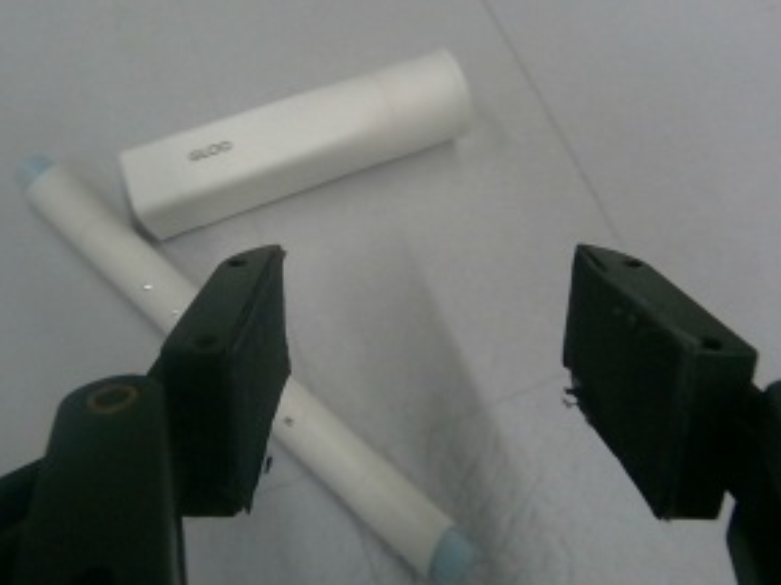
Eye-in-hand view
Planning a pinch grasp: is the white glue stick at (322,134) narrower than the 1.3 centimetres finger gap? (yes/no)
No

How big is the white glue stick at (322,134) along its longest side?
About 8.7 centimetres

